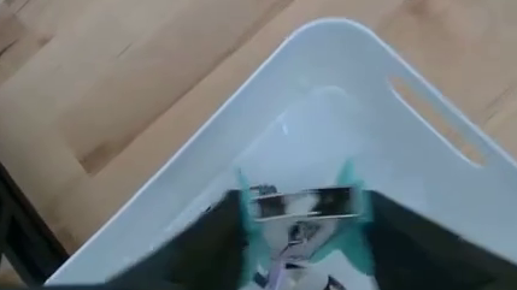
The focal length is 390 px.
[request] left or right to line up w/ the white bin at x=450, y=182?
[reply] right
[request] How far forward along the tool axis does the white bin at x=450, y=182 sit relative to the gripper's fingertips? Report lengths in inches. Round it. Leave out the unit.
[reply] 4
